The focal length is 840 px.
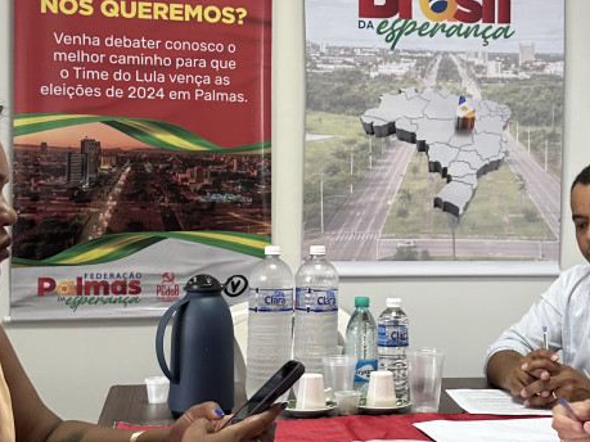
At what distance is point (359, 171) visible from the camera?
3.34 m

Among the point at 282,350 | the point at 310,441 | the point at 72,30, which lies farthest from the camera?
the point at 72,30

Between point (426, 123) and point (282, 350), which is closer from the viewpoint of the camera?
point (282, 350)

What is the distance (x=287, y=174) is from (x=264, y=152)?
0.13 metres

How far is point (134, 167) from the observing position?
3242 millimetres

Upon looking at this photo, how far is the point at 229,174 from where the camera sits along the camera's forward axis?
3275 mm

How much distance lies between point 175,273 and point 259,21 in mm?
1019

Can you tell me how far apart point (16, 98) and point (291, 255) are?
3.79 ft

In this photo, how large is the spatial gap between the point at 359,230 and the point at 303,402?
1520 mm

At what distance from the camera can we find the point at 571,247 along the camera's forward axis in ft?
11.2

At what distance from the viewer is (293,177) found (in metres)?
3.33

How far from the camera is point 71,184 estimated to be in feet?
10.5

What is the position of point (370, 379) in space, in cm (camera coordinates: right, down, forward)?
(17, 37, 192)

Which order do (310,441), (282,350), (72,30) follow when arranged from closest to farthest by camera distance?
(310,441)
(282,350)
(72,30)

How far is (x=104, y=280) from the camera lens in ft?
10.6

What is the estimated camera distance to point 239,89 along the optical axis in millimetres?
3288

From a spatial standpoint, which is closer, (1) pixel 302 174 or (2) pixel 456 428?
(2) pixel 456 428

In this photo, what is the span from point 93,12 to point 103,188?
0.65 metres

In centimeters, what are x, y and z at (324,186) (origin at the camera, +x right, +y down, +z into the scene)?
(12, -13, 333)

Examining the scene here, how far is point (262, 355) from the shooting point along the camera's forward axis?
88.0 inches

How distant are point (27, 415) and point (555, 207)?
2.46 m

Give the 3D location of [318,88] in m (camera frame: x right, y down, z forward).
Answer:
(0.09, -0.52, 3.32)

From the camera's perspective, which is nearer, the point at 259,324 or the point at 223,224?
the point at 259,324
